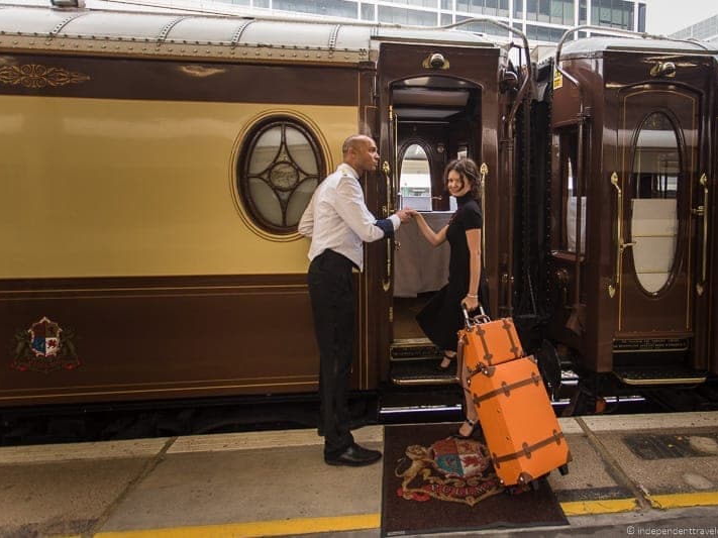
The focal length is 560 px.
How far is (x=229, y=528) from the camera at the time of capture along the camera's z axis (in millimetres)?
2824

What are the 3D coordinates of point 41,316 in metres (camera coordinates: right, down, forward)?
(-2.09, 0.31, 3.66)

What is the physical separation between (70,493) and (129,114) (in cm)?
235

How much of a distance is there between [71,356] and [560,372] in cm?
377

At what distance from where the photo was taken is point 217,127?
12.3 ft

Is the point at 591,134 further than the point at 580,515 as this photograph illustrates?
Yes

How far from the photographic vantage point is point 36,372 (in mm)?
3699

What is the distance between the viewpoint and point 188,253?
376 cm

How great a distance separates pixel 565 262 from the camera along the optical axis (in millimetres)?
4812

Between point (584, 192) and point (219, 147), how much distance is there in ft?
9.35

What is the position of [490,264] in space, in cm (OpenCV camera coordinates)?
(96, -3, 410)

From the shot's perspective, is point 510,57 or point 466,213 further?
point 510,57

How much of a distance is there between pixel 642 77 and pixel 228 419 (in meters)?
4.05

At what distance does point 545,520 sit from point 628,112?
121 inches

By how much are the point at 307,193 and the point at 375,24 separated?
148 cm

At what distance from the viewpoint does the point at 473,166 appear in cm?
361

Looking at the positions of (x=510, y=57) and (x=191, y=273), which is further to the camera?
(x=510, y=57)

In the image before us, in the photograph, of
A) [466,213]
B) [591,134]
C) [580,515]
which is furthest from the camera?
[591,134]

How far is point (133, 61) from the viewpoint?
3.65 meters

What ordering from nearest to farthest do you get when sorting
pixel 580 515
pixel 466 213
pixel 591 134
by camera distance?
pixel 580 515, pixel 466 213, pixel 591 134

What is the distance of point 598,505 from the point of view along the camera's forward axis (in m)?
3.02

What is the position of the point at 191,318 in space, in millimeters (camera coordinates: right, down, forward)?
(-1141, 337, 3792)

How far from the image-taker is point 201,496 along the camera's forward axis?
313 cm
